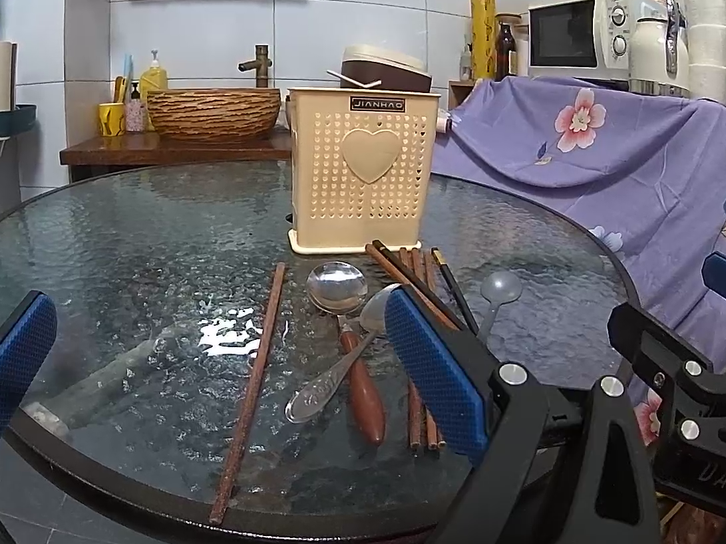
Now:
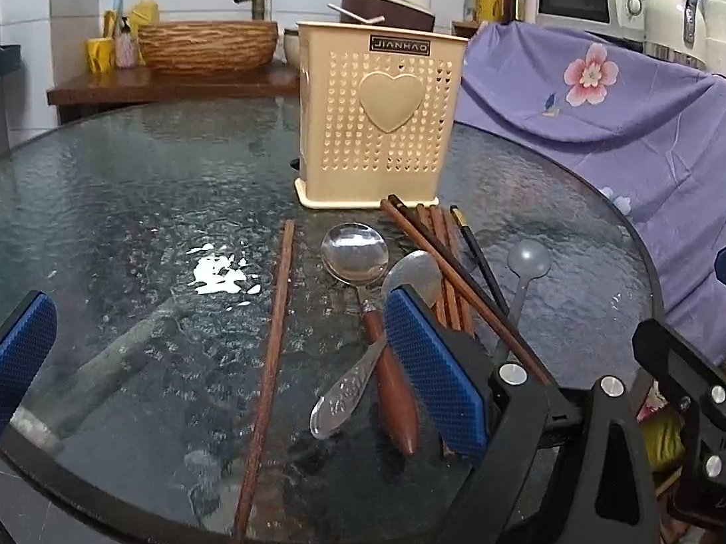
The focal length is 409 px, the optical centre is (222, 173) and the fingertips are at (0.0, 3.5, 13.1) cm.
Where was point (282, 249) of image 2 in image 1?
[272, 286]
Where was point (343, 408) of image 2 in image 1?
[315, 401]
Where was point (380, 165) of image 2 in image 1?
[363, 213]
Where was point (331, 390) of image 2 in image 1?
[306, 387]
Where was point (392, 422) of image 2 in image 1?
[361, 418]
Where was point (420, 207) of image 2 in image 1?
[403, 250]
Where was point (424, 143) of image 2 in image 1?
[404, 191]
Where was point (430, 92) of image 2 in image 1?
[407, 145]
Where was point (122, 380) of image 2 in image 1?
[126, 384]
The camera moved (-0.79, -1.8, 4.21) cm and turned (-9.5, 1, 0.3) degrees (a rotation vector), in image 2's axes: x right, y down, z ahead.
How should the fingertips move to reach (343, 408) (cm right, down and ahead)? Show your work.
Match in image 1: (315, 401)
Lens distortion: large, but it mostly cancels out here
Without the rotation = (315, 401) rotated by (9.5, -1, -0.3) degrees = (302, 318)
Shift in y = 318 - 408 = -90 px
Pixels from centre = 318 - 173 = 145 px
Depth = (focal length × move down - pixels from centre × move ahead) / shift = (409 × (-1.8) - 145 × 4.21) / (-90) = (-736.2 - 610.45) / (-90) = -1346.65 / (-90) = 15.0 cm
Right of the camera ≈ 5.2 cm
Down from the camera ≈ 10.1 cm
Offset = (right, down, depth) - fingertips = (5.2, 10.1, 15.0) - (0.0, 3.5, 13.1) = (5.2, 6.6, 1.9) cm
Between the fingers? no
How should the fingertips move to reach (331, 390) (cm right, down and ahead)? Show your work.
Match in image 1: (306, 387)
Lens distortion: large, but it mostly cancels out here
Without the rotation = (306, 387) rotated by (9.5, -1, -0.3) degrees = (294, 306)
Shift in y = 306 - 390 = -84 px
Pixels from centre = 306 - 173 = 133 px
Depth = (focal length × move down - pixels from centre × move ahead) / shift = (409 × (-1.8) - 133 × 4.21) / (-84) = (-736.2 - 559.93) / (-84) = -1296.13 / (-84) = 15.4 cm
Right of the camera ≈ 4.8 cm
Down from the camera ≈ 9.3 cm
Offset = (right, down, depth) - fingertips = (4.8, 9.3, 15.4) - (0.0, 3.5, 13.1) = (4.8, 5.8, 2.3) cm
Between the fingers? no
